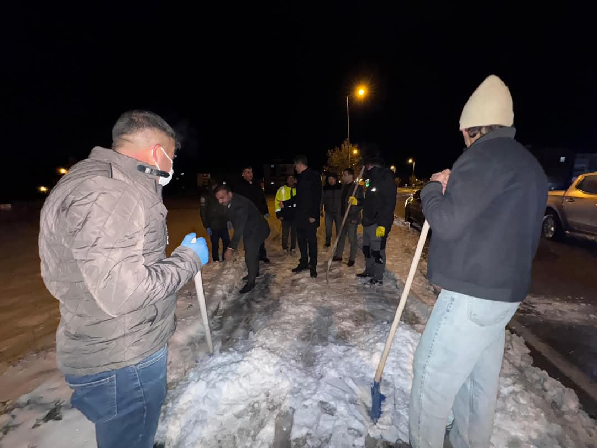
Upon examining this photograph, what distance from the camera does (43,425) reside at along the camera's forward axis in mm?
2178

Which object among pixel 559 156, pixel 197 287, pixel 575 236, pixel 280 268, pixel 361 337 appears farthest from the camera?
pixel 559 156

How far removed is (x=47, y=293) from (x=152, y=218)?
16.0 ft

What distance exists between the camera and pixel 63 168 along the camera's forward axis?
2823 cm

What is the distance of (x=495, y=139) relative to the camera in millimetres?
1443

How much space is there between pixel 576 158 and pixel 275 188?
36.8 metres

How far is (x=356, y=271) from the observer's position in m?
5.51

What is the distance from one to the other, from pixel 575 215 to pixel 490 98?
8.23 m

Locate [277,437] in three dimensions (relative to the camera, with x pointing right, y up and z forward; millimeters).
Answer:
(-156, -1566, 2105)

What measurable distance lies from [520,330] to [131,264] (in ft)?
14.5

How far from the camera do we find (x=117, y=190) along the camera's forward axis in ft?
3.97

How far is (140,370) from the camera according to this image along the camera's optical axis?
1438 millimetres

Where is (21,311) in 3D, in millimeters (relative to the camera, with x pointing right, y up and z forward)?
(-3976, -1257, 4121)

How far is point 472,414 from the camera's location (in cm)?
178

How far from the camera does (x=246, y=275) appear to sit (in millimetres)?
5625

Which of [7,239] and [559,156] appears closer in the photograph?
[7,239]

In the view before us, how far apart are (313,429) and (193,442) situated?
87cm

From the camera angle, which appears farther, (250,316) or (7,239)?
(7,239)

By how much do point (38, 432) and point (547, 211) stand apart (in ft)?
36.2

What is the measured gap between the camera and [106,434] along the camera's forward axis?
1367 millimetres

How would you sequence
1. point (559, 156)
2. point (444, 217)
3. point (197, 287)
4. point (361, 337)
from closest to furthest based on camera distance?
point (444, 217) < point (197, 287) < point (361, 337) < point (559, 156)

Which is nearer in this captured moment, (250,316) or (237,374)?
(237,374)

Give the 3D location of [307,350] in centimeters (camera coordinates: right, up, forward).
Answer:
(9, -134, 305)
